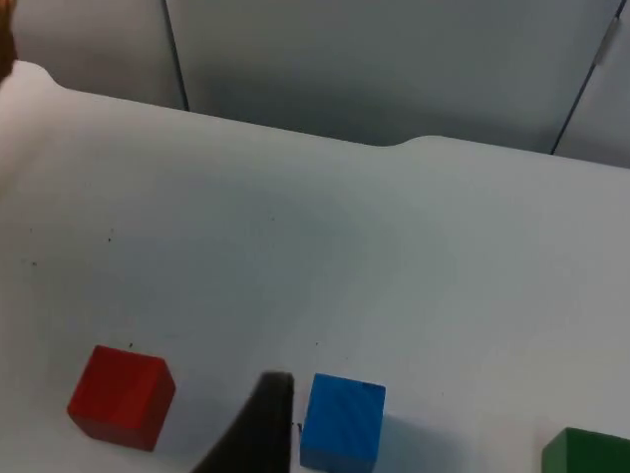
Question: depth of the blue cube at pixel (342, 420)
Measure in mm.
Answer: 389 mm

Question: Check: the point at (104, 181) nearer than 1000 mm to camera? (yes/no)
Answer: yes

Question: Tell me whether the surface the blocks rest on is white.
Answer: Yes, it is white.

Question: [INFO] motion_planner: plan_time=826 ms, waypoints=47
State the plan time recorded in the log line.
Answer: The plan time was 826 ms.

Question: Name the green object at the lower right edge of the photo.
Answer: A green block

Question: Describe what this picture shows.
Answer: A red cube, a blue cube and part of a green block sit on a white surface, with a dark gripper finger at the bottom edge and grey panels behind.

